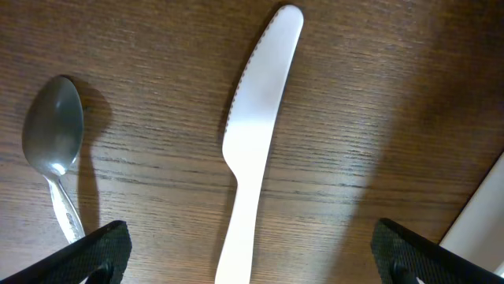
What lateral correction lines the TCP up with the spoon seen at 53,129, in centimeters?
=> 8.5 cm to the left
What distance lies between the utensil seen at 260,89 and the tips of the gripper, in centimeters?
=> 6.0 cm
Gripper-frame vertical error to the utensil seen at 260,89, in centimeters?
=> 4.4 cm up
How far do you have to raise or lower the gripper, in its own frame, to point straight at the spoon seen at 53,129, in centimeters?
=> 2.9 cm up
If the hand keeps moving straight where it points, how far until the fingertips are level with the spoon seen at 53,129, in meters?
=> 0.029 m
